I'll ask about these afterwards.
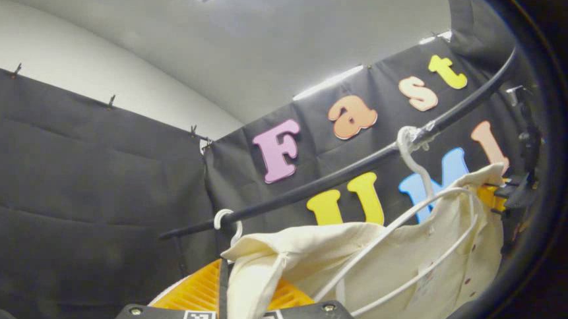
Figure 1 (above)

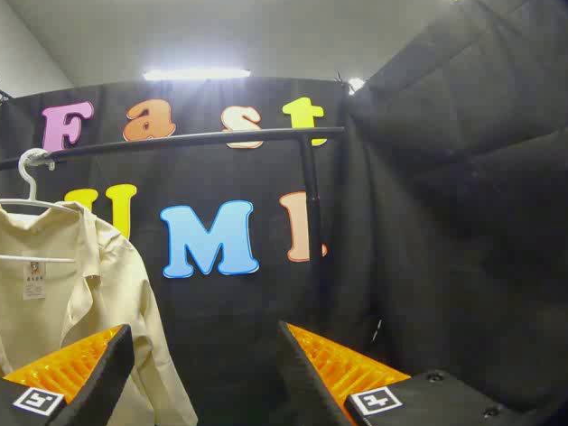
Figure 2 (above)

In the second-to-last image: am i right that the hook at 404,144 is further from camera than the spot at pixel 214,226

No.

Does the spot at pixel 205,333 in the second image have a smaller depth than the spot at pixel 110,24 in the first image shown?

Yes.

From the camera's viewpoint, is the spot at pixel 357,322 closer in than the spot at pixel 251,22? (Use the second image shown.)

Yes.

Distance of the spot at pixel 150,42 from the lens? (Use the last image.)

Around 199.9 cm.

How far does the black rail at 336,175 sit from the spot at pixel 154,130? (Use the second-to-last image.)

Around 116.2 cm.

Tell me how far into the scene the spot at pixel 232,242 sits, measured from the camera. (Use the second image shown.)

Around 102.5 cm.

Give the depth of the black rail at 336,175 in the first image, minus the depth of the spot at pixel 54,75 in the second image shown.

-162.2 cm.

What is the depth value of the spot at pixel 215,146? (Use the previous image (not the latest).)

Around 133.7 cm.

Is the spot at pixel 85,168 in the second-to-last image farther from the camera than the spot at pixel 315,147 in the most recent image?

No.

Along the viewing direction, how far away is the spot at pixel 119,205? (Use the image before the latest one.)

Around 64.5 cm.

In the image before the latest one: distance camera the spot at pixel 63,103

Around 54.6 cm.

